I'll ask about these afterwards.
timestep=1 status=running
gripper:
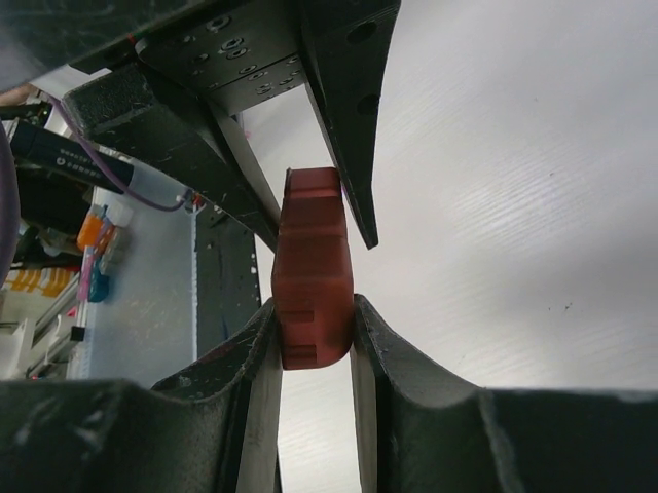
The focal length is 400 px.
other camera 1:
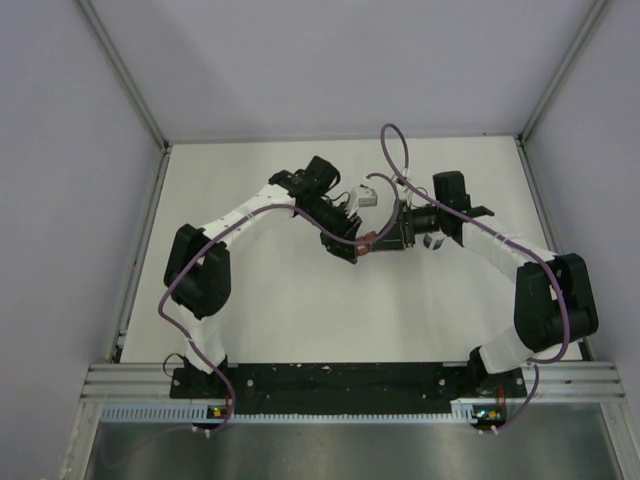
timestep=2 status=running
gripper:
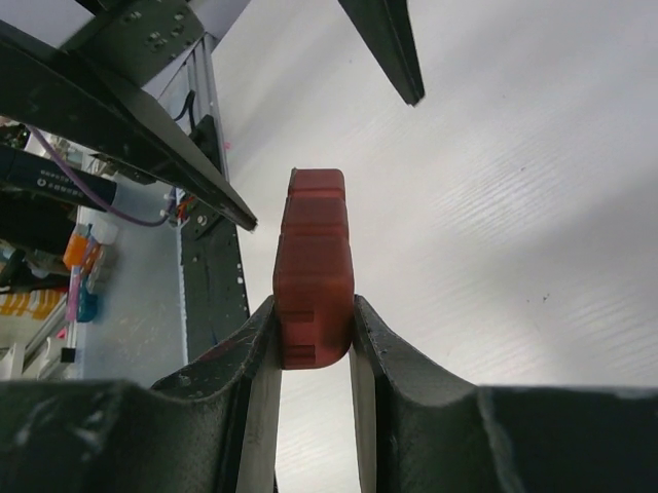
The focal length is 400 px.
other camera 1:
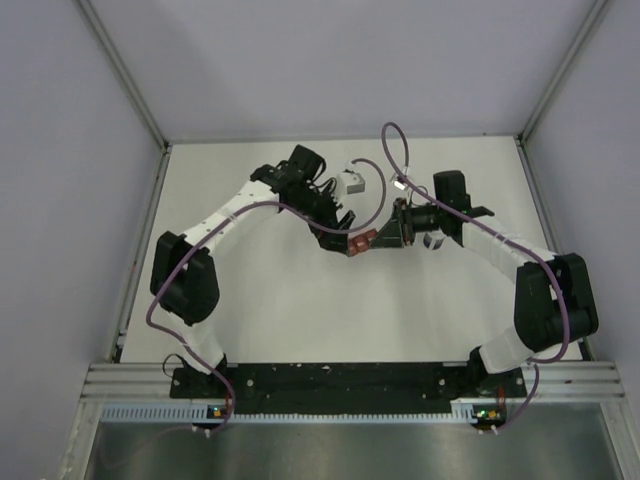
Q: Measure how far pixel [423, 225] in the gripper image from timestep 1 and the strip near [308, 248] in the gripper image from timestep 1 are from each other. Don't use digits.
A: Two hundred sixteen millimetres
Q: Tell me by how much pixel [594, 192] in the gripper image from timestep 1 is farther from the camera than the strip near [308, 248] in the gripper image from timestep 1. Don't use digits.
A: One hundred twenty millimetres
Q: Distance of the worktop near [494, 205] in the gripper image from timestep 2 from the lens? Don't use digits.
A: Two hundred seventy-seven millimetres
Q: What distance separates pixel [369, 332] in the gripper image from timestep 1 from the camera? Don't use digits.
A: One hundred four millimetres
